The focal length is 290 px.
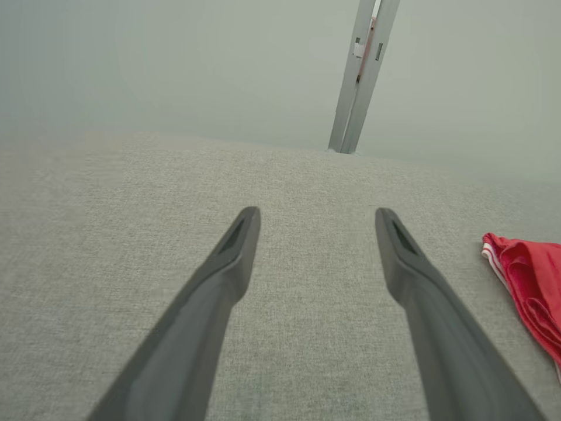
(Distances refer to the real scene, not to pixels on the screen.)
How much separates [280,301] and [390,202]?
0.18 meters

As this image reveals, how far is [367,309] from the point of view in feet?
0.65

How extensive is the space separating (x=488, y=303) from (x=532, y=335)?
1.39 inches

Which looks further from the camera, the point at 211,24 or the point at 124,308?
the point at 211,24

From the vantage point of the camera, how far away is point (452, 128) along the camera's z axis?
2.246ft

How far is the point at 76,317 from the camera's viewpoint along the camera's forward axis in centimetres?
18.0

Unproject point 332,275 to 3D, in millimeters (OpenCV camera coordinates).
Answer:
(40, 50, 219)

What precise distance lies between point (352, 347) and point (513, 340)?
0.405 ft

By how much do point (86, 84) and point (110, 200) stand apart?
537mm

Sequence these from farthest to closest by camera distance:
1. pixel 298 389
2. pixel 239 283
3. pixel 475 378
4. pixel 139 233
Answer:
pixel 139 233, pixel 298 389, pixel 239 283, pixel 475 378

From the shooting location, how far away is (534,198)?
372mm

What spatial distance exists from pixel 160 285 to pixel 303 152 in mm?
274

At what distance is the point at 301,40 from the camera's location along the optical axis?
579 millimetres

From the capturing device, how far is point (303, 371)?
16.6cm

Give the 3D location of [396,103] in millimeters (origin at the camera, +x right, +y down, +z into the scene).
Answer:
(280, -260, 652)

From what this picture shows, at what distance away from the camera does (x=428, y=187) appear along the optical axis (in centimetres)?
34.9

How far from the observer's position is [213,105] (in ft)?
2.18

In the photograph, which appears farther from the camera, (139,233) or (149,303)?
(139,233)

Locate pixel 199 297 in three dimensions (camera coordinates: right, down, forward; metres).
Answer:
(-0.019, 0.021, 0.071)

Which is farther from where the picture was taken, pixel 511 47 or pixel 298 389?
pixel 511 47

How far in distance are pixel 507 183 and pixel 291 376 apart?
0.44 m

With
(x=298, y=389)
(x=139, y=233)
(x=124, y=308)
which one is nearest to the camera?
(x=298, y=389)

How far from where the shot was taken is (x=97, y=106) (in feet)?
2.21
